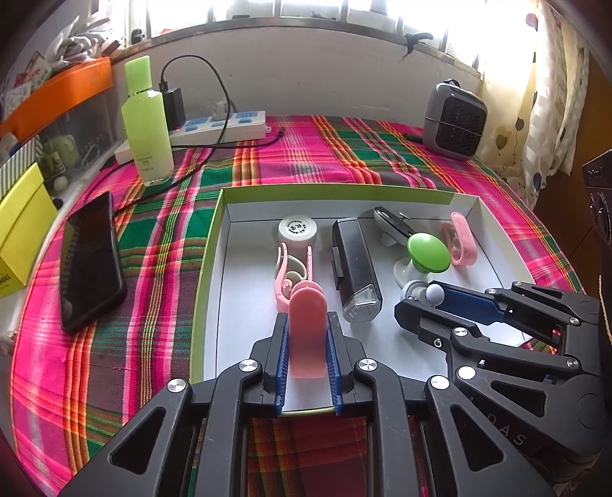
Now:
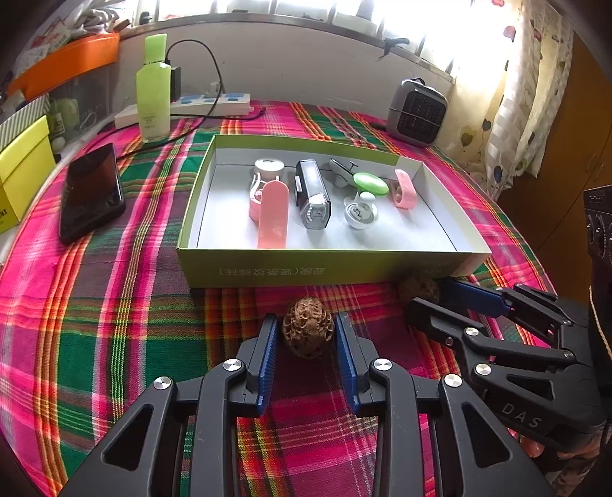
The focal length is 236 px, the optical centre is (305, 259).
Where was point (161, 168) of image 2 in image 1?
[164, 229]
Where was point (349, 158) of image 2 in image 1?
[394, 202]
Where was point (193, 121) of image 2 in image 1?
[201, 153]
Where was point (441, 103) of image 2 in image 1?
[480, 109]
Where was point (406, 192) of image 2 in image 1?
[465, 248]
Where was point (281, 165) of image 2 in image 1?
[313, 229]
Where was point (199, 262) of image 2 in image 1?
hidden
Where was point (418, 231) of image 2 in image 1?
hidden
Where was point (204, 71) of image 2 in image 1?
[211, 87]
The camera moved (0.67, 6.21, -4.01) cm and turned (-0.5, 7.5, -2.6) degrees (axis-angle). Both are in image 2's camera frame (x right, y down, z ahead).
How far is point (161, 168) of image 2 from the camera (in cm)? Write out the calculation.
Match in image 1: (164, 229)
Lens distortion: too large to triangulate
Estimated depth ≈ 20.2 cm
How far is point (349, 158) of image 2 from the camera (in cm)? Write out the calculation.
Match in image 1: (394, 202)
Lens distortion: too large to triangulate
Estimated depth ≈ 23.6 cm
